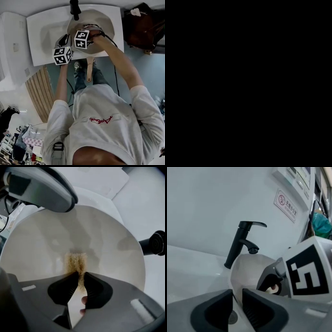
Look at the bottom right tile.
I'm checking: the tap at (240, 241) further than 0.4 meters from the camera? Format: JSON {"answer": false}
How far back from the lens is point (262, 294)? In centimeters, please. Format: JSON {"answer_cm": 8.1}
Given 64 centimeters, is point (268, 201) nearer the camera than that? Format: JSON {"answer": true}
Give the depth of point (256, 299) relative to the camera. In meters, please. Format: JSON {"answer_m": 0.071}
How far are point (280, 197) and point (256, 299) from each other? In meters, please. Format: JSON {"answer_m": 0.529}
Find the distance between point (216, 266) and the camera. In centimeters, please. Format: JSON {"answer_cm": 24.2}
